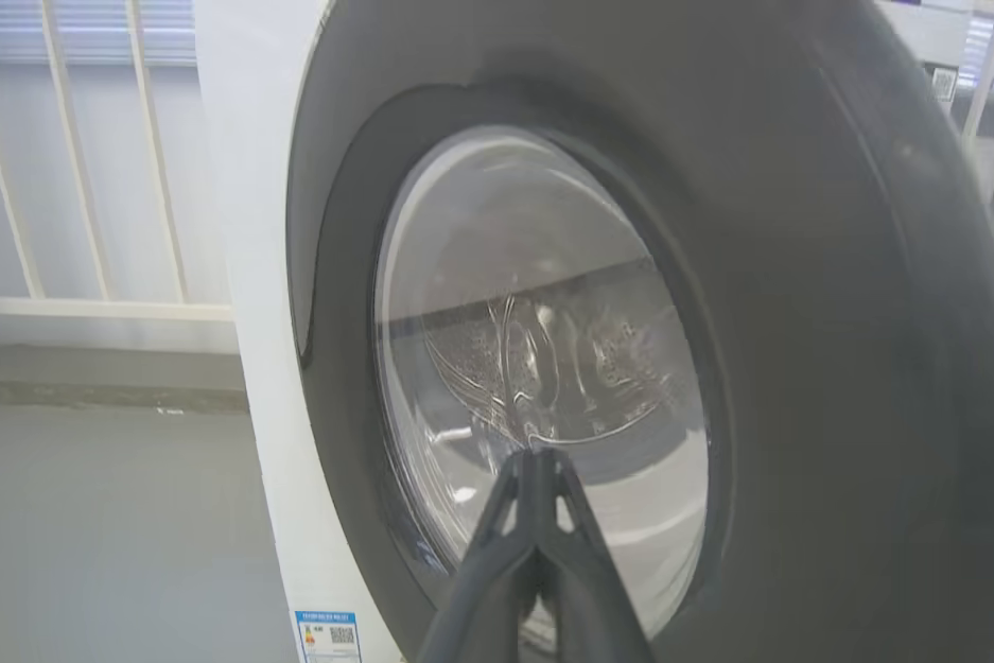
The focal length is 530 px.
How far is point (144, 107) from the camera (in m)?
1.008
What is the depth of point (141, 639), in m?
0.662
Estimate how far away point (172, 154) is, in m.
1.064
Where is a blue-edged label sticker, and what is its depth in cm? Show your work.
Pixel: (327, 629)
Edges: (300, 643), (358, 643)
Span in pixels = 358 - 300 = 58 px
Physical span: about 6.5 cm
Distance = focal length * physical span / span in pixels = 530 * 6.5 / 58 = 59.4 cm
